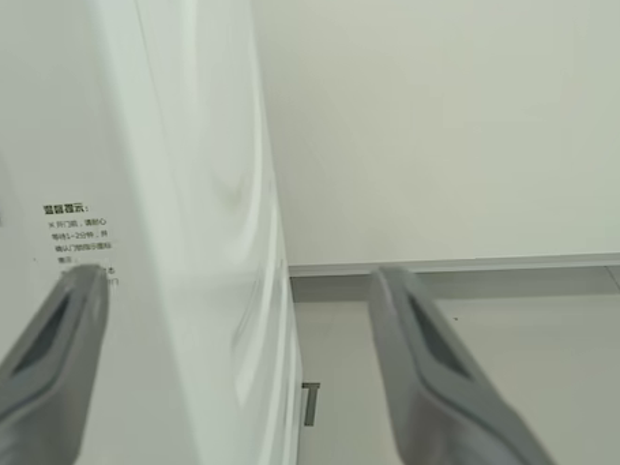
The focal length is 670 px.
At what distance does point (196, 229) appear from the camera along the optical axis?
0.378 m

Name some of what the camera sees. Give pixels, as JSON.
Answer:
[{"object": "machine", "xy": [239, 278]}]

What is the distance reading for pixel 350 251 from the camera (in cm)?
100.1

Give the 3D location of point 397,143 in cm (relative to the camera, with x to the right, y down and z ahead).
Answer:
(10.7, -11.7, 92.6)

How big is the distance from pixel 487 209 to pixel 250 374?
0.551 m

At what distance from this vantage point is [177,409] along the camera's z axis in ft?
1.119

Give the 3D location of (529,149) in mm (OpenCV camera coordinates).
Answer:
(274, -106, 924)

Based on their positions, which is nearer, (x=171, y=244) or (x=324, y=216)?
(x=171, y=244)

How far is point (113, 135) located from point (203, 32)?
183 mm

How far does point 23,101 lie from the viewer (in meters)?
0.277

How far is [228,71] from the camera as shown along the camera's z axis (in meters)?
0.523

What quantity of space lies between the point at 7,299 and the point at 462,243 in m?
0.750

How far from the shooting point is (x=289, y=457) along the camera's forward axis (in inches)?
27.49

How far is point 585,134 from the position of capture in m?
0.914

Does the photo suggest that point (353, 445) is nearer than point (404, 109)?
Yes

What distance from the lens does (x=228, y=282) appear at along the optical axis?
0.453 m

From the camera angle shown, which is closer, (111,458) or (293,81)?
(111,458)

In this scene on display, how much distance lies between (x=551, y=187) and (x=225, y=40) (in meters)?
0.579
